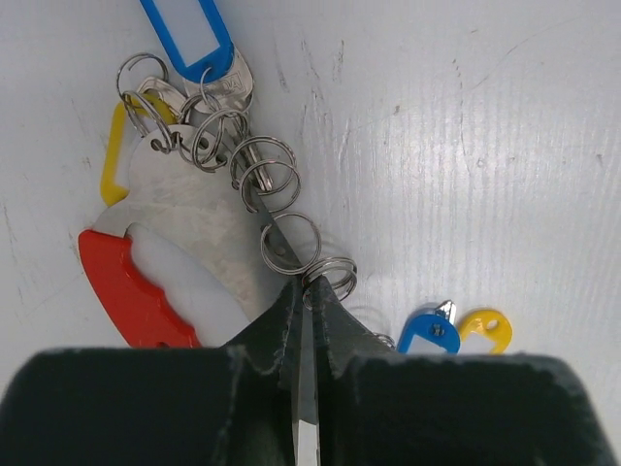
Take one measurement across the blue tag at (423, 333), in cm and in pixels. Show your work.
Physical size ≈ 2.3 cm
Edges: (403, 333), (458, 333)
Size in pixels = 458 - 403 = 55 px
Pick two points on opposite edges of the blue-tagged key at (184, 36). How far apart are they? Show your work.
Physical size ≈ 2.2 cm
Edges: (164, 47), (221, 18)
Size in pixels = √((221 - 164)² + (47 - 18)²) = 64 px
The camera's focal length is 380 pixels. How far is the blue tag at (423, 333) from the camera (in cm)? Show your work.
Distance = focal length · physical size / size in pixels = 380 · 2.3 / 55 = 15.9 cm
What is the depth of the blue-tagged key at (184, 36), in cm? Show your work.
Distance = focal length · physical size / size in pixels = 380 · 2.2 / 64 = 13.1 cm
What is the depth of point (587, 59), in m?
0.12
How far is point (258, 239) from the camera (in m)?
0.15
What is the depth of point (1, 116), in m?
0.14
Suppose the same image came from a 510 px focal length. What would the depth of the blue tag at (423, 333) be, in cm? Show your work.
Distance = focal length · physical size / size in pixels = 510 · 2.3 / 55 = 21.3 cm
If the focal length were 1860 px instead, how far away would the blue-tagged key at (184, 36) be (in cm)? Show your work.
Distance = focal length · physical size / size in pixels = 1860 · 2.2 / 64 = 63.9 cm
